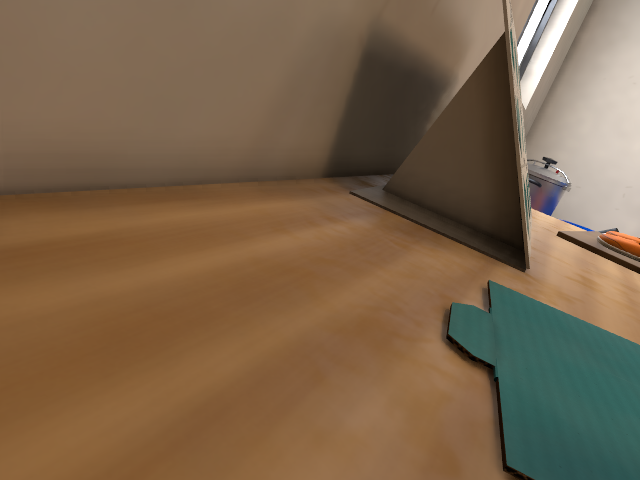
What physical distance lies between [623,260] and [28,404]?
733 mm

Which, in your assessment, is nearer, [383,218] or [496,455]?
[496,455]

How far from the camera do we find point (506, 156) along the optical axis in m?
0.471

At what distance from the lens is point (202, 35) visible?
269 mm

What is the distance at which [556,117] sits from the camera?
265.1cm

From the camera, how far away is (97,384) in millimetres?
124

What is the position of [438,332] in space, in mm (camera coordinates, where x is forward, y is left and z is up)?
(229, -62, -49)

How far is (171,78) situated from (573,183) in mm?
2918

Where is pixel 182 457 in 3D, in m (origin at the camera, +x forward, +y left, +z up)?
(0.112, 0.035, -0.056)

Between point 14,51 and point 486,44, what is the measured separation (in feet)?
2.903

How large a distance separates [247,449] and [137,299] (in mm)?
77

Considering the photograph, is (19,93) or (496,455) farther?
(19,93)

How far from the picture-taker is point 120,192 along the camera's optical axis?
0.260 meters

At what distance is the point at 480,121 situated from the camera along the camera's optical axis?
0.477m

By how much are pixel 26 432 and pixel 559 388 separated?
21.2 cm

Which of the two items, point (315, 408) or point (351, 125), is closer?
point (315, 408)

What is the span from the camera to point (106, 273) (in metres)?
0.177

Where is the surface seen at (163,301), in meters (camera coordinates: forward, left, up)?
(0.172, 0.062, -0.024)

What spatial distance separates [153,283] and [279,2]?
0.235 meters

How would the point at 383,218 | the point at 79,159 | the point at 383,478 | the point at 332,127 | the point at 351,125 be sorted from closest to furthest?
the point at 383,478
the point at 79,159
the point at 383,218
the point at 332,127
the point at 351,125

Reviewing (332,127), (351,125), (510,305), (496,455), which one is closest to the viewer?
(496,455)

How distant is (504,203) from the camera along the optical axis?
0.480 metres

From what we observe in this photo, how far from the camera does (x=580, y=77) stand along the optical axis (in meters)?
2.564
